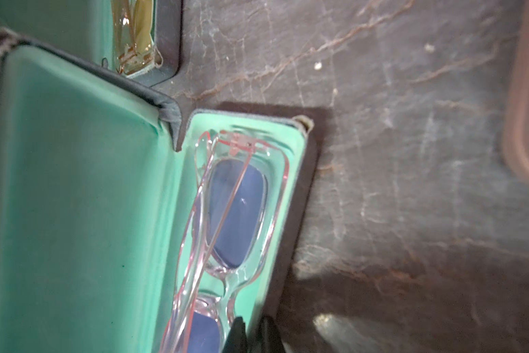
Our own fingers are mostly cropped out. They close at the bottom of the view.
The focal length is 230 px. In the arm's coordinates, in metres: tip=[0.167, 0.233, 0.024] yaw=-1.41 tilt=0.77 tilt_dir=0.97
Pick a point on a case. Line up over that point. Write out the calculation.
Case: at (118, 215)
Where the gripper would land: (253, 332)
Offset right in the image ≈ -0.061 m
Offset up in the image ≈ 0.044 m
Image right, in the arm's axes = (cos(yaw), sin(yaw)) = (cos(-1.41), sin(-1.41)) = (0.160, -0.987)
Image up, in the arm's axes = (-sin(yaw), cos(yaw)) = (0.987, 0.160)
Move = offset right · image right + offset up · image up = -0.061 · (0.160, -0.987) + 0.044 · (0.987, 0.160) = (0.034, 0.067) m
Target = tip + move = (0.167, 0.233) + (0.034, 0.067) = (0.201, 0.300) m
Length of the move = √(0.034² + 0.067²) = 0.075 m
Lined up to begin with (within 0.02 m)? 0.075 ≥ 0.02, so no
